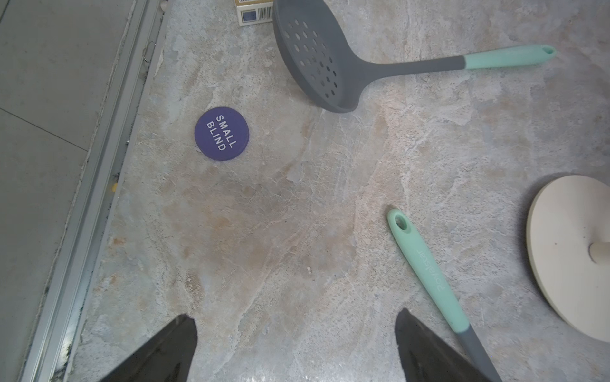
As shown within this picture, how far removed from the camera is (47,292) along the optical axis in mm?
191

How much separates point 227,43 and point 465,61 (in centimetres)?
24.2

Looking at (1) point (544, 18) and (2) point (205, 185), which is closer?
(2) point (205, 185)

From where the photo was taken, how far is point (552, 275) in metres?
0.204

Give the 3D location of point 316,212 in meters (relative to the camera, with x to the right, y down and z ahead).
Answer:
(0.010, 0.018, 0.190)

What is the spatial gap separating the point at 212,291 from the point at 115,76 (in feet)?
0.822

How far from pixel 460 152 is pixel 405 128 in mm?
58

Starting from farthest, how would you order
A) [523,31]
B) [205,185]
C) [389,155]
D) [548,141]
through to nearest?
[523,31]
[548,141]
[389,155]
[205,185]

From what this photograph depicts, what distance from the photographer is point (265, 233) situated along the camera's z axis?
181 millimetres

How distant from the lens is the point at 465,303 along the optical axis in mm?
190

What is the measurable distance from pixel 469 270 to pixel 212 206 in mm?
233

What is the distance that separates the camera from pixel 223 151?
7.41 inches

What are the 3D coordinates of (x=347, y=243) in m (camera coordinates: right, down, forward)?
(0.036, 0.043, 0.188)

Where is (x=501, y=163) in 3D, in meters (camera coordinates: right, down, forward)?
(0.195, -0.025, 0.224)

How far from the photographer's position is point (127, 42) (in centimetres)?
25.0

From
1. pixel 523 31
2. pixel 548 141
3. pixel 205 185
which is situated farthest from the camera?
pixel 523 31

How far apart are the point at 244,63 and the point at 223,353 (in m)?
0.239

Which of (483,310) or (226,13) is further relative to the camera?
(226,13)

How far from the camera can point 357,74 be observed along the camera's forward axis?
223mm

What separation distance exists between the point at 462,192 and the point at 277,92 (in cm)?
19.9

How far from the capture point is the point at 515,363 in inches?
7.28

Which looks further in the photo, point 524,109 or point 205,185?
point 524,109

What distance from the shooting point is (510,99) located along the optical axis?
0.242 meters
